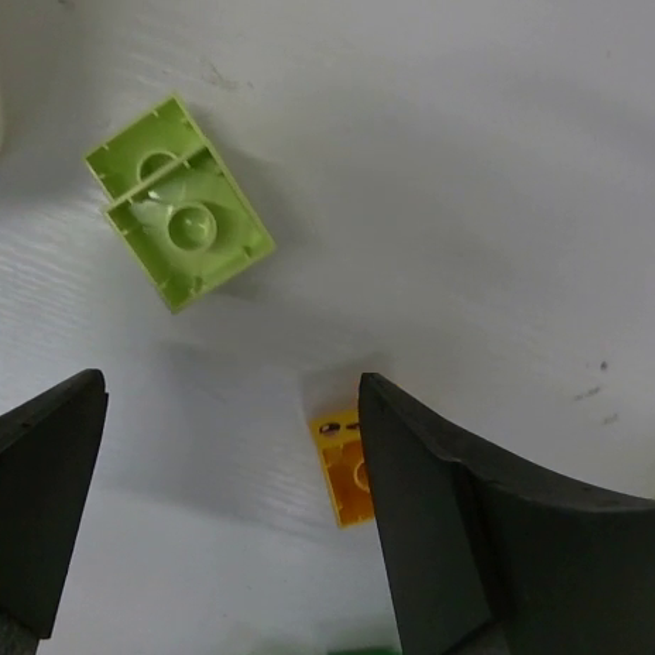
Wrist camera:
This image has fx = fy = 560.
If the pale lime brick seen at (179, 205) drifted to the left in the image and the orange brick seen at (340, 469) didn't move, would the two get closer horizontally?
Answer:
no
Does the pale lime brick seen at (179, 205) come before or after the image centre in a right-to-left scan?
Answer:
after
Sliding a ruler held flat across the picture from its top edge downward, which of the pale lime brick seen at (179, 205) or the orange brick seen at (340, 469) does the ruler reach first?
Answer:
the pale lime brick
